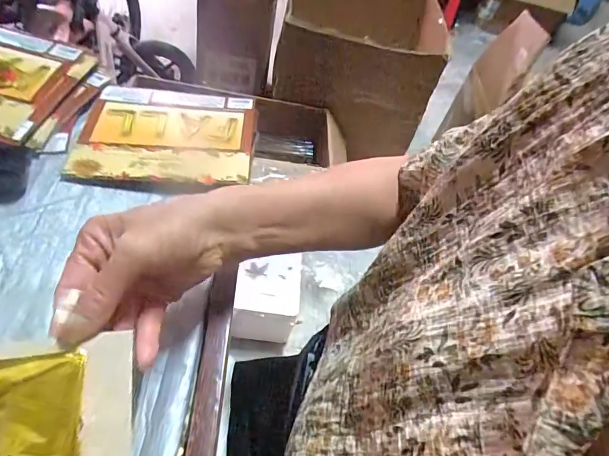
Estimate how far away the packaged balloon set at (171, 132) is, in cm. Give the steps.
Edges: (68, 153), (250, 170)
Real size ≈ 21.7 cm
Apparent size = √((250 − 68)² + (170 − 153)²) = 183 px
Focal length ≈ 400 px
Distance = focal length × real size ÷ apparent size = 400 × 21.7 ÷ 183 = 47.4 cm
